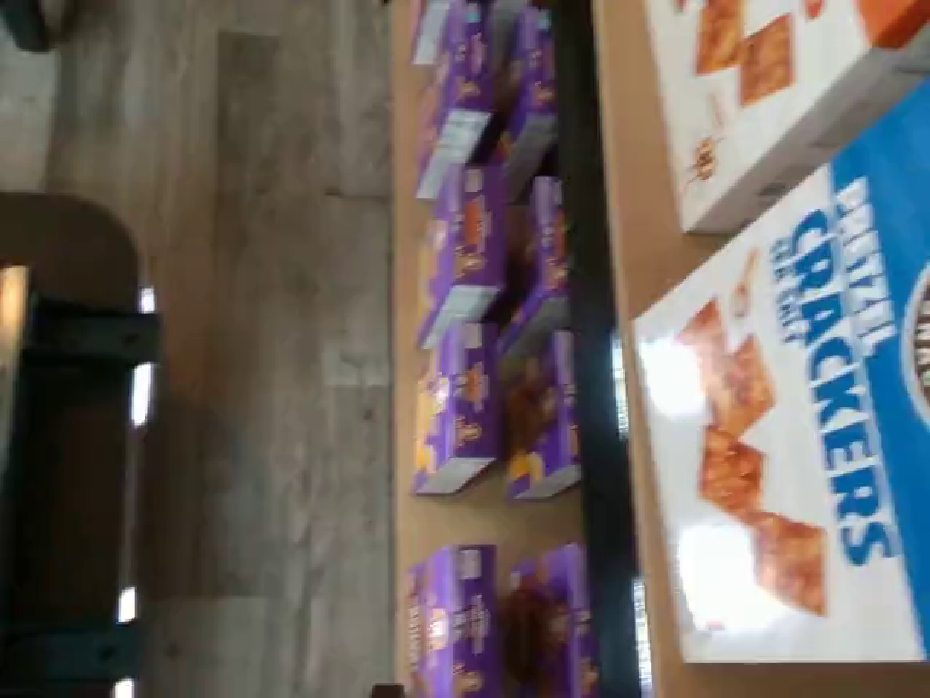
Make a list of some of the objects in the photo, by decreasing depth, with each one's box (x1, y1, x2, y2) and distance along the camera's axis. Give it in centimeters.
- purple snack box: [497, 6, 557, 204]; 100.8 cm
- purple snack box: [417, 0, 494, 199]; 96.2 cm
- purple snack box: [498, 177, 568, 377]; 93.8 cm
- purple snack box: [405, 564, 427, 698]; 91.8 cm
- purple snack box: [506, 330, 581, 500]; 91.2 cm
- purple snack box: [418, 166, 506, 349]; 88.5 cm
- purple snack box: [414, 323, 501, 494]; 84.0 cm
- purple snack box: [512, 544, 599, 698]; 79.5 cm
- purple snack box: [426, 545, 503, 698]; 76.7 cm
- black metal chair: [0, 266, 160, 695]; 67.6 cm
- blue white cracker box: [644, 0, 930, 233]; 34.9 cm
- blue white cracker box: [635, 83, 930, 663]; 27.6 cm

